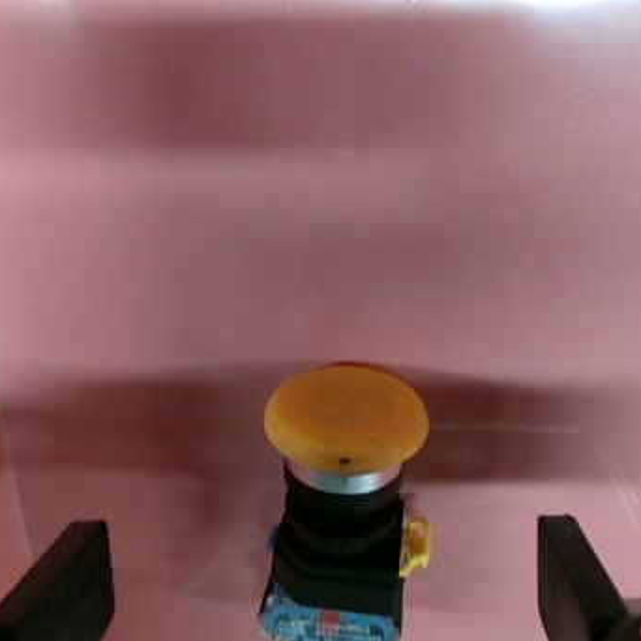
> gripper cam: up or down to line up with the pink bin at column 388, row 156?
Up.
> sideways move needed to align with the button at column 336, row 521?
0.2 cm right.
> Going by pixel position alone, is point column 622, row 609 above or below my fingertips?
Below.
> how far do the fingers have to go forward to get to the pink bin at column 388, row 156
Roughly 1.6 cm.
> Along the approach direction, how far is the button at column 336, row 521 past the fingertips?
Roughly 1.2 cm.
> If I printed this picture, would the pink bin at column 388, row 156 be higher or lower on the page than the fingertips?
Higher.
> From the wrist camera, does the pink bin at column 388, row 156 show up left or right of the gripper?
Right.
